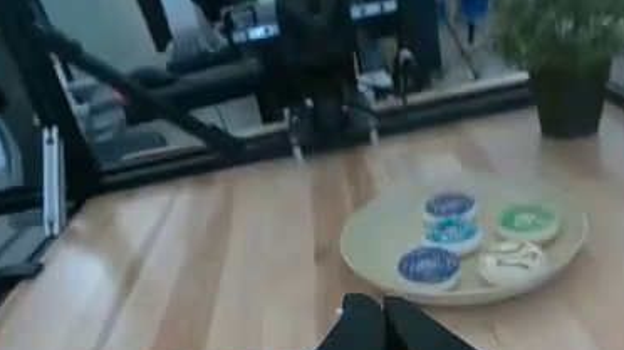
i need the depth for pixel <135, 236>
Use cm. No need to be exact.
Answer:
That's 63 cm.
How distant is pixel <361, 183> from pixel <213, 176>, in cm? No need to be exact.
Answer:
About 23 cm apart.
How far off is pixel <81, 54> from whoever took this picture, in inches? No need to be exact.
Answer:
About 29 in.
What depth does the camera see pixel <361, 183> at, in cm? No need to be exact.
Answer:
It's 64 cm away.
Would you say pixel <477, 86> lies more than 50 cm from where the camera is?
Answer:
yes
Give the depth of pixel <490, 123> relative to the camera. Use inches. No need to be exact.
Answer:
Maybe 29 in.
